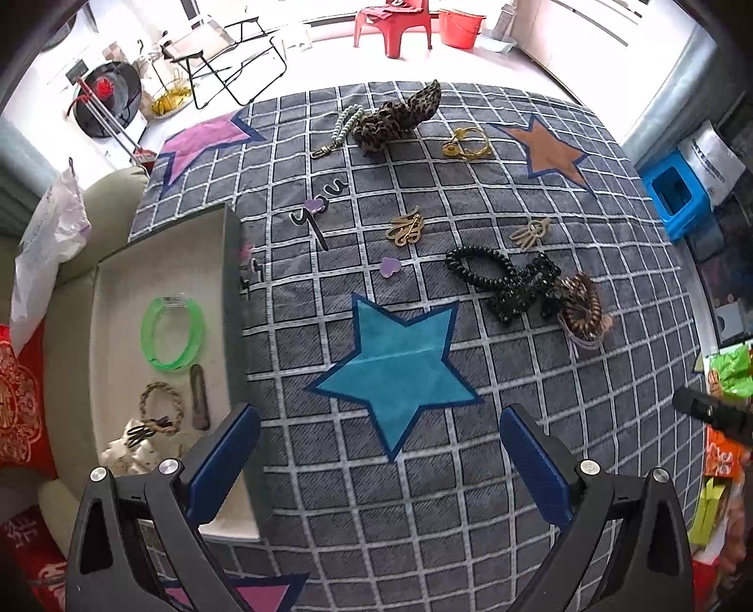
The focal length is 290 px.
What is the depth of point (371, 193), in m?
0.266
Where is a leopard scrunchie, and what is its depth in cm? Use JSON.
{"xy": [400, 117], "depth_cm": 24.5}
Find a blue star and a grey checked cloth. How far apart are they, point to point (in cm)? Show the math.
Blue star: pixel (395, 371), depth ≈ 22.6 cm
Grey checked cloth: pixel (423, 494), depth ≈ 20.1 cm
Gap across the image ≈ 10.1 cm
Depth gap = 22.6 - 20.1 = 2.5 cm
Distance = √(gap across the image² + depth gap²) = √(10.1² + 2.5²) = 10.4 cm
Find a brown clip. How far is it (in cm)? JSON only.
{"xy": [199, 398], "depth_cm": 21.5}
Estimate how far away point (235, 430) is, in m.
0.089
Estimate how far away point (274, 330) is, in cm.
23.3
